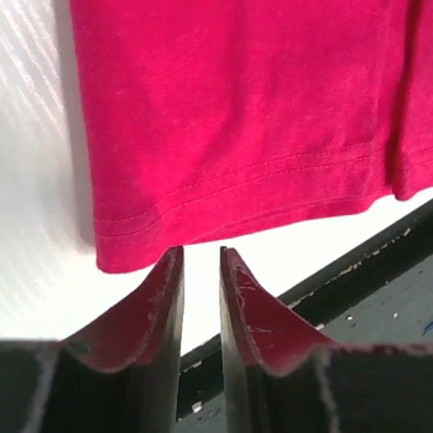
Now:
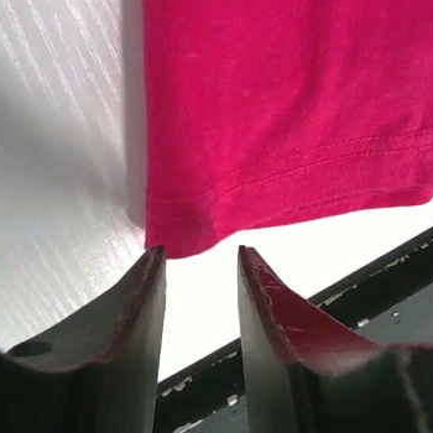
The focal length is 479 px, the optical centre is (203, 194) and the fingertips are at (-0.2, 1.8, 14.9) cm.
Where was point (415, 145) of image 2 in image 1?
[341, 160]
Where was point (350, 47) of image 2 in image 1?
[269, 77]
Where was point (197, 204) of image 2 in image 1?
[139, 222]
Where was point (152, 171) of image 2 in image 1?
[96, 195]
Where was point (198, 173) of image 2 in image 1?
[139, 195]
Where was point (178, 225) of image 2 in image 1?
[123, 243]
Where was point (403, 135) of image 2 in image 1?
[329, 151]
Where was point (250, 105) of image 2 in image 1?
[181, 132]
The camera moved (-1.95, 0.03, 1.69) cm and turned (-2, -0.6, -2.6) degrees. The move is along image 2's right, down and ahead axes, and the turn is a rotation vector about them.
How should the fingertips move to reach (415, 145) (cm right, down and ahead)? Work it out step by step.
In image 1: (341, 160)
Lens distortion: small
Corrected for the turn = (341, 160) rotated by (2, 0.6, 2.6) degrees = (349, 149)
Parallax in x = 349 - 415 = -66 px
Pixels from centre = 349 - 203 = 146 px
Depth = (focal length * move right - pixels from centre * move ahead) / parallax = (479 * (-1.95) - 146 * 1.69) / (-66) = (-934.05 - 246.74) / (-66) = -1180.79 / (-66) = 17.9 cm
Right of the camera = (x - centre x) * depth / focal length = (415 - 203) * 17.9 / 479 = 7.9 cm
Down from the camera = (y - centre y) * depth / focal length = (145 - 194) * 17.9 / 479 = -1.8 cm
From the fingertips = (right, down, depth) - fingertips = (7.9, -1.8, 17.9) - (-0.2, 1.8, 14.9) = (8.1, -3.6, 3.0) cm
Would the fingertips close on that exact spot? no
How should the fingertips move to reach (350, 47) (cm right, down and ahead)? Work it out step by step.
In image 1: (269, 77)
Lens distortion: small
Corrected for the turn = (269, 77) rotated by (2, 0.6, 2.6) degrees = (280, 62)
Parallax in x = 280 - 350 = -70 px
Pixels from centre = 280 - 203 = 77 px
Depth = (focal length * move right - pixels from centre * move ahead) / parallax = (479 * (-1.95) - 77 * 1.69) / (-70) = (-934.05 - 130.13) / (-70) = -1064.18 / (-70) = 15.2 cm
Right of the camera = (x - centre x) * depth / focal length = (350 - 203) * 15.2 / 479 = 4.7 cm
Down from the camera = (y - centre y) * depth / focal length = (47 - 194) * 15.2 / 479 = -4.7 cm
From the fingertips = (right, down, depth) - fingertips = (4.7, -4.7, 15.2) - (-0.2, 1.8, 14.9) = (4.9, -6.5, 0.3) cm
Would the fingertips close on that exact spot? no
